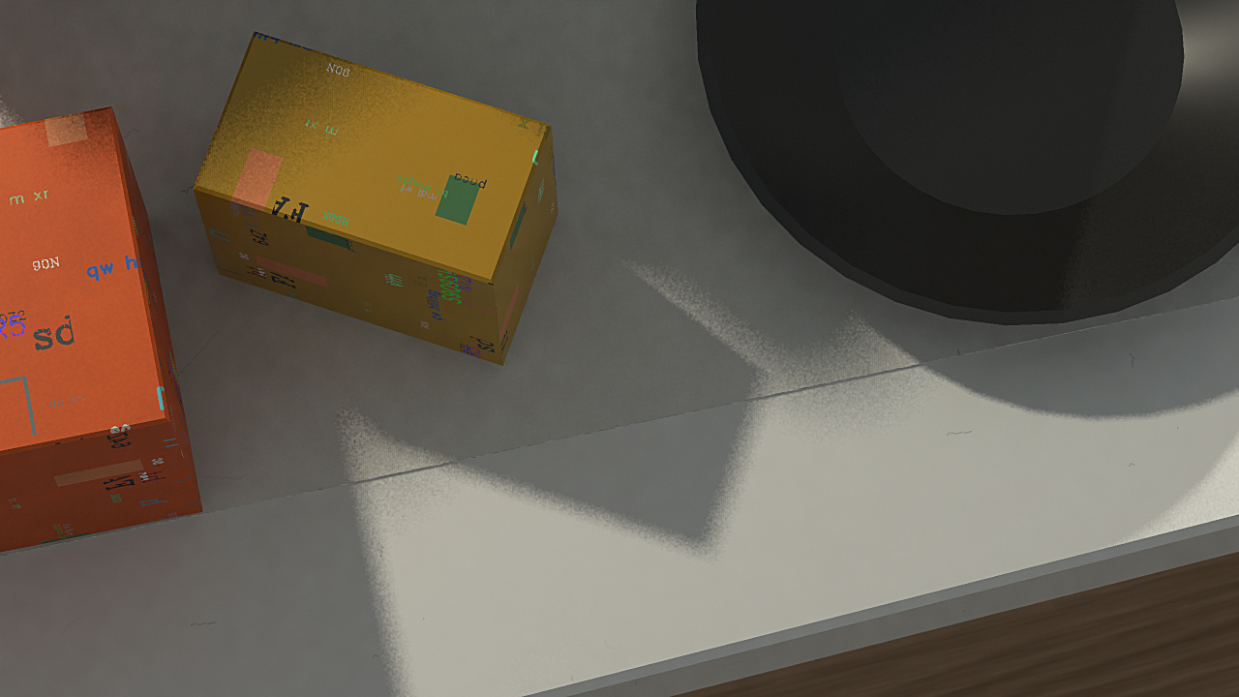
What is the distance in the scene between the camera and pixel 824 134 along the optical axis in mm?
1048

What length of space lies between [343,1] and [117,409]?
143 millimetres

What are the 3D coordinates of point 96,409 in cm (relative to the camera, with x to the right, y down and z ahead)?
(-10.7, 1.3, 96.5)

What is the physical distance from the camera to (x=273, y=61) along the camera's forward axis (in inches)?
39.37

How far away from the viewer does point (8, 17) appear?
3.501 feet

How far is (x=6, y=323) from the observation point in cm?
97.1

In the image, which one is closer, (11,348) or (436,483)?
(11,348)

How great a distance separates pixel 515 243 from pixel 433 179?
0.89 inches

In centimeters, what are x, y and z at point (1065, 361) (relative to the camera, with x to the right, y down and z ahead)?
(9.8, 0.3, 104.1)

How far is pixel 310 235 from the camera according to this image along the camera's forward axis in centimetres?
99.6

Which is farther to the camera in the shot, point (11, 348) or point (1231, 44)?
point (1231, 44)

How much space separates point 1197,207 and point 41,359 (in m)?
0.26

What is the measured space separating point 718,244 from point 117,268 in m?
0.15

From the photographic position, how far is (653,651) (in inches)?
40.28

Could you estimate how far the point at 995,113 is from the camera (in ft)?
3.46

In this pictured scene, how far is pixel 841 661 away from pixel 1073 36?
769 millimetres

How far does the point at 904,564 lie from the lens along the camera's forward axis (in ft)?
3.37

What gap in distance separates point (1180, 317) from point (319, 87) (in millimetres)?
199

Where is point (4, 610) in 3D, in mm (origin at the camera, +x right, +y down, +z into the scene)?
(-134, 57, 1027)

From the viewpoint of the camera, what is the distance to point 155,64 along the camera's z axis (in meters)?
1.06

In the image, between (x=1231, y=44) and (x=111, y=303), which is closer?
(x=111, y=303)
